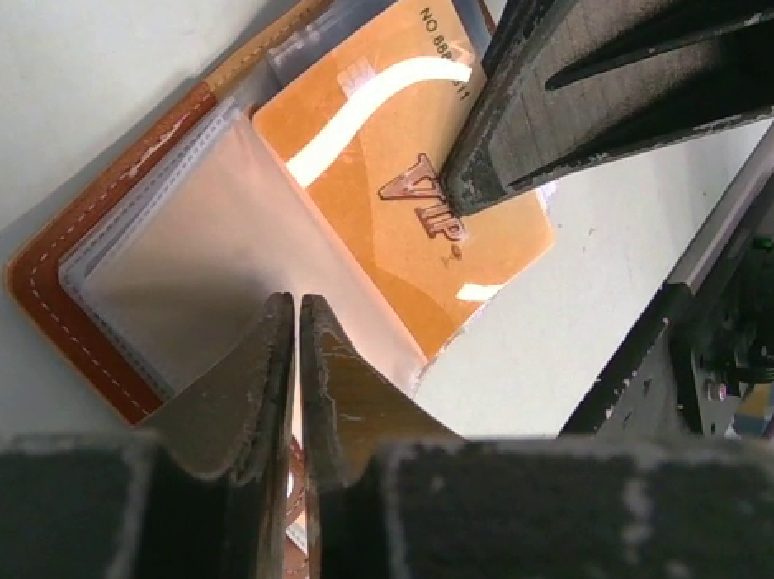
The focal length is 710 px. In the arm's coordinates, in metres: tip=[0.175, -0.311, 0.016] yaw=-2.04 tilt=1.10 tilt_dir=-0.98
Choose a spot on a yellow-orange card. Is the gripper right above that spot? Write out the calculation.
Yellow-orange card: at (357, 124)
Going straight down, the gripper lands at: (256, 305)
Gap right in the picture ≈ 0.018 m
Gap up in the picture ≈ 0.040 m
Picture right, in the arm's axes = (cos(yaw), sin(yaw)) = (cos(-2.04), sin(-2.04)) = (-0.452, -0.892)
Picture up, in the arm's axes = (-sin(yaw), cos(yaw)) = (0.892, -0.452)
Move = gap right × picture right + gap up × picture up = 0.018 × (-0.452, -0.892) + 0.040 × (0.892, -0.452) = (0.028, -0.034) m
Goal = tip + move = (0.175, -0.311) + (0.028, -0.034) = (0.203, -0.345) m
Distance to move = √(0.028² + (-0.034)²) = 0.044 m
Lined up (within 0.02 m)? 0.044 ≥ 0.02, so no
